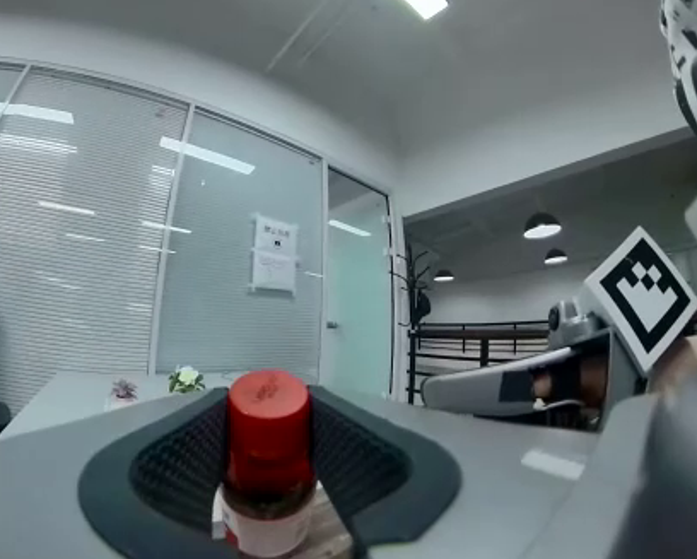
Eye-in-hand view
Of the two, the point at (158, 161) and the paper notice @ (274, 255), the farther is the paper notice @ (274, 255).
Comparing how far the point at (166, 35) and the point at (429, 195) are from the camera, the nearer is the point at (166, 35).
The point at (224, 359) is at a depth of 4.1 feet.
